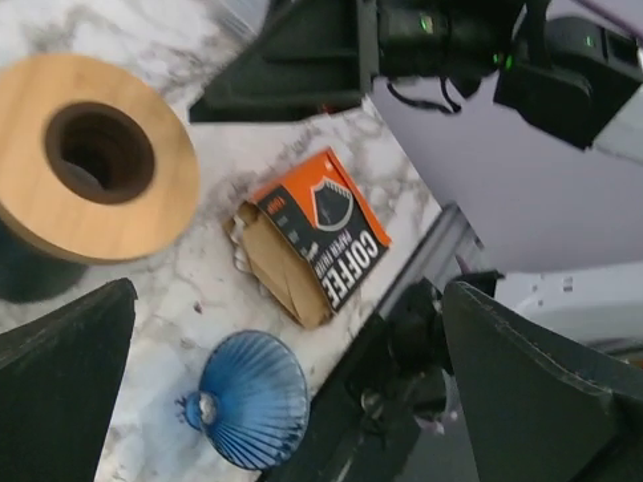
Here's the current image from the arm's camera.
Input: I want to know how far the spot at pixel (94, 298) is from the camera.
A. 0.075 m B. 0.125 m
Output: B.
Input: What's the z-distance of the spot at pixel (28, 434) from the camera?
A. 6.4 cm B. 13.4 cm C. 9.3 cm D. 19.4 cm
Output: C.
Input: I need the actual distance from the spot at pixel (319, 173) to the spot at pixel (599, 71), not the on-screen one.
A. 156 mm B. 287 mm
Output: B.
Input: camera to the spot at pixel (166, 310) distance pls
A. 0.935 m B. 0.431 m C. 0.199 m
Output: B.
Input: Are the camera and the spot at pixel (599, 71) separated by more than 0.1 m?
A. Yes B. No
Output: A.
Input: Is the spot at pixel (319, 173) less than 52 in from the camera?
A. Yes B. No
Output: A.
